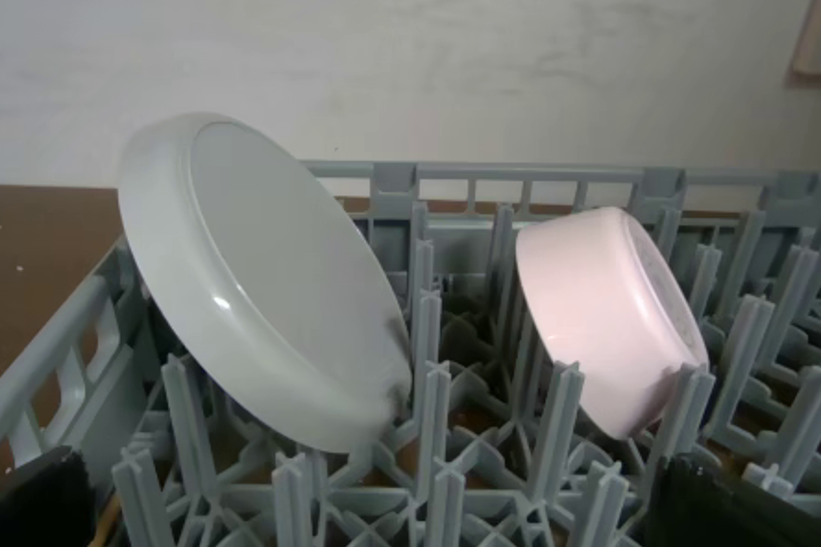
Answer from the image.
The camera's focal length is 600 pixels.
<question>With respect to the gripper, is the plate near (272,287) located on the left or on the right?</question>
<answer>left</answer>
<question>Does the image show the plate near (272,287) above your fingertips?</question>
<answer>yes</answer>
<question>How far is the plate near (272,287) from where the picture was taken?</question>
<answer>roughly 237 millimeters</answer>
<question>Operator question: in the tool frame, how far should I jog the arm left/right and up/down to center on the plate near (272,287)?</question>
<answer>left by 41 millimeters, then down by 37 millimeters</answer>
